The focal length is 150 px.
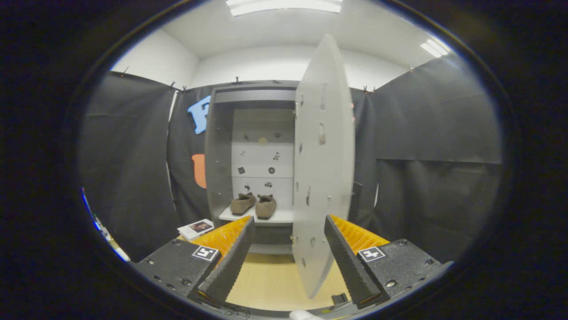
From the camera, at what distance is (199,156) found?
3.147ft

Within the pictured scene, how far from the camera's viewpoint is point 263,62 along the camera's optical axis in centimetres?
105.4

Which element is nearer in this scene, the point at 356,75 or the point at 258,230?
the point at 258,230

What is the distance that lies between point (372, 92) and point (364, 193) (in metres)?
1.07

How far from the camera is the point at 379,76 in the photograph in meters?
1.05

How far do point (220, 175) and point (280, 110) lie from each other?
0.54 meters

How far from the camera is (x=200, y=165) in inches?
37.74

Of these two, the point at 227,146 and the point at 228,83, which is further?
the point at 228,83

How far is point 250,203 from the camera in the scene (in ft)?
2.22

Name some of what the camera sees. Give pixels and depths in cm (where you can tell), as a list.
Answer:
- tan floor (270, 279)
- white booklet (195, 229): 67.7 cm
- grey shoe cabinet (218, 146): 60.3 cm

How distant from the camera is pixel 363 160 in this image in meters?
1.09

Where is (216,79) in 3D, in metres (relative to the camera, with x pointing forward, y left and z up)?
(1.040, 0.694, 0.958)

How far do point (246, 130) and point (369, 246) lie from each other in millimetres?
838

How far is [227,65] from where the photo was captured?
1044 millimetres

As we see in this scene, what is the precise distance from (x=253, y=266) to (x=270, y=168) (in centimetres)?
62.6

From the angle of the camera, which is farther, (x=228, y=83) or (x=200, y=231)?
(x=228, y=83)

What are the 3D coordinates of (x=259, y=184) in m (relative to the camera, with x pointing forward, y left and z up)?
(0.810, 0.163, -0.120)

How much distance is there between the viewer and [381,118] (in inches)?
39.06
